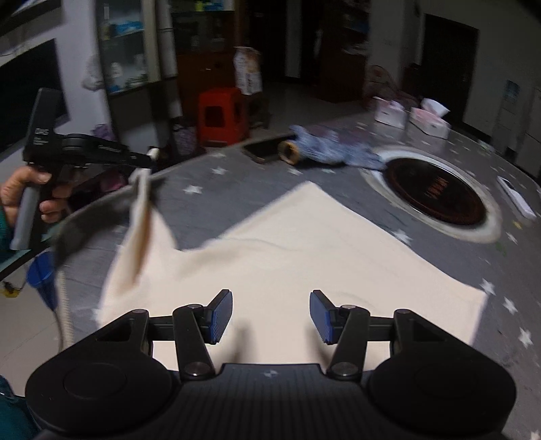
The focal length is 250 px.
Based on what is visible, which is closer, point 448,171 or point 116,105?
point 448,171

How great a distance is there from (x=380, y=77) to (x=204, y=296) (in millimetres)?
4367

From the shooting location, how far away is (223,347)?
186 mm

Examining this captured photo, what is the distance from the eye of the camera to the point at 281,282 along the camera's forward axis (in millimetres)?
239

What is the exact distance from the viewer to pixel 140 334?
6.8 centimetres

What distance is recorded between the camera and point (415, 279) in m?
0.236

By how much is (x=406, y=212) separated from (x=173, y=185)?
1.199 ft

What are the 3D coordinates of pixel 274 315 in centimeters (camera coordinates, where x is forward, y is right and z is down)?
(21.1, 0.4, 7.0)

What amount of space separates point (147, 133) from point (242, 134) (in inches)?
31.65

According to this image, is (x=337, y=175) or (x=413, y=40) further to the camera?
(x=413, y=40)

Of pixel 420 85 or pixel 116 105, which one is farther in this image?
pixel 420 85

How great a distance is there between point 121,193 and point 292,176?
290 millimetres

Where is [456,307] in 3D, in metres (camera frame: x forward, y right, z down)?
(0.202, 0.196, 0.076)

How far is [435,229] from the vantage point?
12.20 inches

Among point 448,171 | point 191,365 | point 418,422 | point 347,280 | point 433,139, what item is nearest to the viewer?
point 418,422

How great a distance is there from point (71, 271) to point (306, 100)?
3.881 m

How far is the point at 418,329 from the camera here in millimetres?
72

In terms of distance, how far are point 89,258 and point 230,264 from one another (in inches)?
7.70

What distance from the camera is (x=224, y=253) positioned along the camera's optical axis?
0.258 m

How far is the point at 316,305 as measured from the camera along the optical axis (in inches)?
4.72

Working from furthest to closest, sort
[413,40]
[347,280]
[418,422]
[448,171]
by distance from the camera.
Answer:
[413,40] → [448,171] → [347,280] → [418,422]

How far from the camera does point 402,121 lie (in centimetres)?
63.1

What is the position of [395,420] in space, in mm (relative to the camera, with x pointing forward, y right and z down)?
(36, 26, 38)
